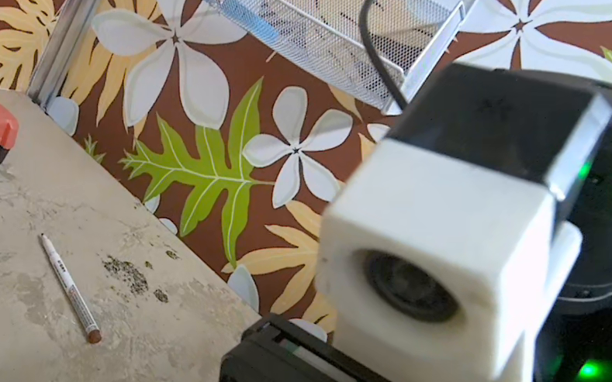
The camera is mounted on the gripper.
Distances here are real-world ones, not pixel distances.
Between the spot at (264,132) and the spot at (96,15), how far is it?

0.319 m

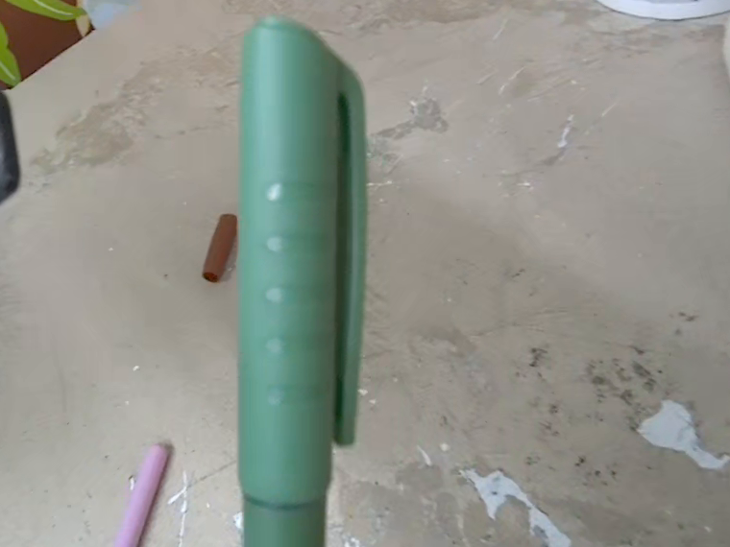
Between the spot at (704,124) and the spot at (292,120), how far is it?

0.353 m

